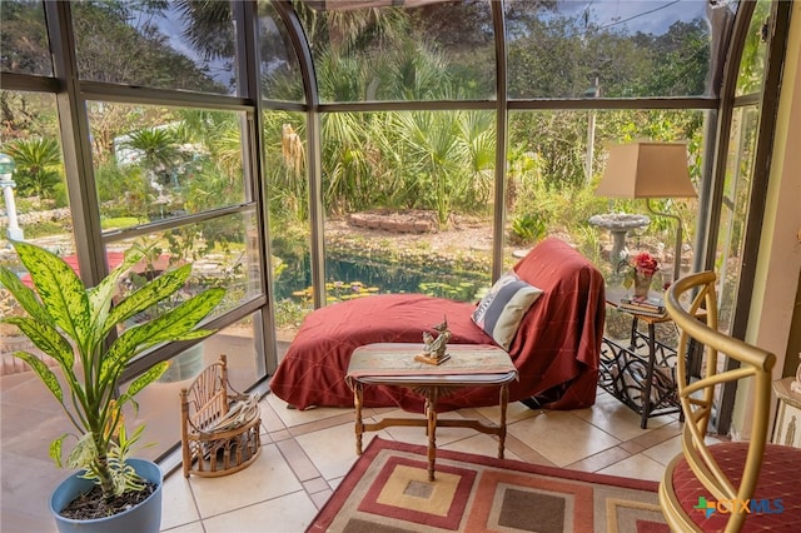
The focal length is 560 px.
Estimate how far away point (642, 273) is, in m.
3.125
